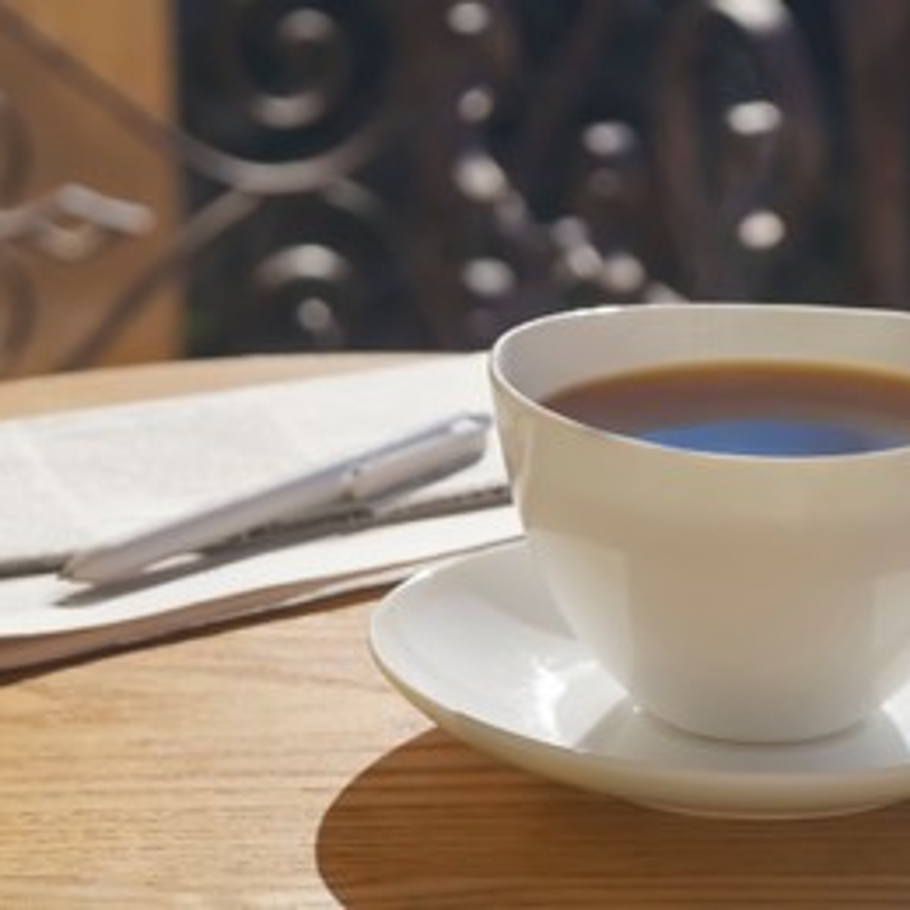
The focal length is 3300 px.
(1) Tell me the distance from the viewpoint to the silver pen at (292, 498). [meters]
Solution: Roughly 0.798 m
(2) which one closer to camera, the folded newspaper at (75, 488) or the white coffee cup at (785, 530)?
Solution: The white coffee cup
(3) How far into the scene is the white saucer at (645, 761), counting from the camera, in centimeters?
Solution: Roughly 63.6 cm
